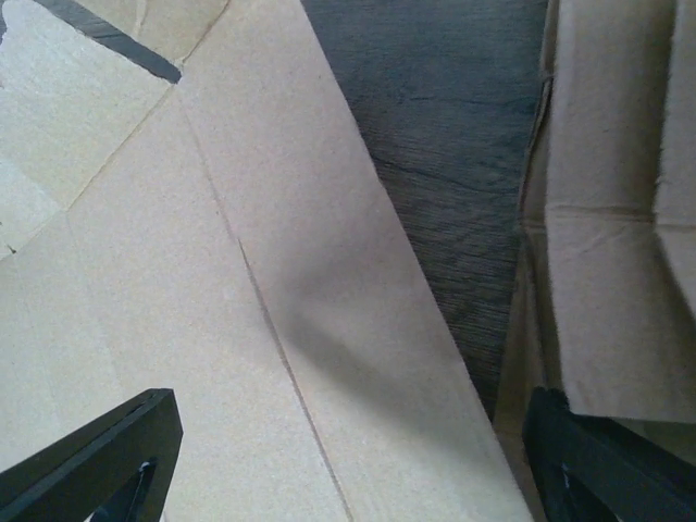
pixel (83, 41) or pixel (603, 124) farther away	pixel (83, 41)
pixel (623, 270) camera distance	77 mm
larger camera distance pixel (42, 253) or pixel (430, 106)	pixel (42, 253)
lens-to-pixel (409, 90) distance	133 mm
